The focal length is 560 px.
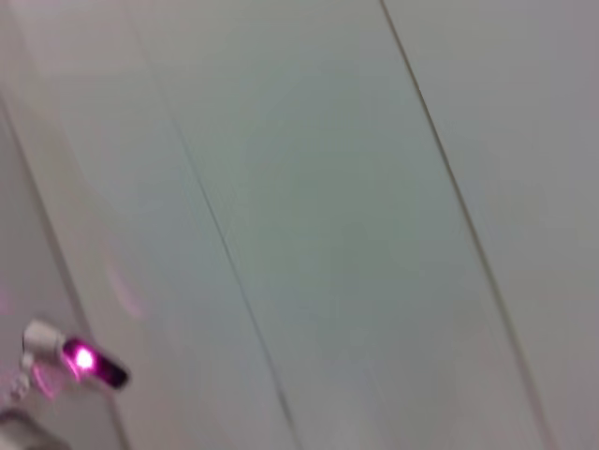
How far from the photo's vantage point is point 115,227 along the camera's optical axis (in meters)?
1.026

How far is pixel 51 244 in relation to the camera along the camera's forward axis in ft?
4.454

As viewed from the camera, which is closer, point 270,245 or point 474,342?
point 474,342

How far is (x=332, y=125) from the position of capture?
53.4 centimetres

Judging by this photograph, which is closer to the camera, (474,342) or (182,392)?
(474,342)

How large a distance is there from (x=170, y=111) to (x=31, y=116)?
60.0 centimetres

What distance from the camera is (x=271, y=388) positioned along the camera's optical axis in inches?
30.21

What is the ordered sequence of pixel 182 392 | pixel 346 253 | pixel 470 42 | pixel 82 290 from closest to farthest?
pixel 470 42 → pixel 346 253 → pixel 182 392 → pixel 82 290

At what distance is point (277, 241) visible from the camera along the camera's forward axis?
66.0 cm

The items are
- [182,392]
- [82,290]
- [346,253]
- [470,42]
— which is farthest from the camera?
[82,290]

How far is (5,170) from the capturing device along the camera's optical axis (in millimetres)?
1342

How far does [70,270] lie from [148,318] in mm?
387

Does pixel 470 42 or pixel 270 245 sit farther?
pixel 270 245

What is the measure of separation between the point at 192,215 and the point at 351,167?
336mm

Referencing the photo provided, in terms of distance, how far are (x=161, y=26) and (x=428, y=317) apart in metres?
0.476

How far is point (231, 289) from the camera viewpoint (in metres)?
0.775

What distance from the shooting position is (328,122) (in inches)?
21.13

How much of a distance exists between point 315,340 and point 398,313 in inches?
5.76

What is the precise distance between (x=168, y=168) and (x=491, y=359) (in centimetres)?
51.7

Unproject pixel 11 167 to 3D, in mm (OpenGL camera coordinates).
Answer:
(-694, 140, -1349)

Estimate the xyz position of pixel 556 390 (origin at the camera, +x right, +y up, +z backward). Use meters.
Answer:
(0.194, -0.126, -0.443)

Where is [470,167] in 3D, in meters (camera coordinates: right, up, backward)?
(0.127, 0.046, -0.439)

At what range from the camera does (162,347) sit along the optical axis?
3.350 feet
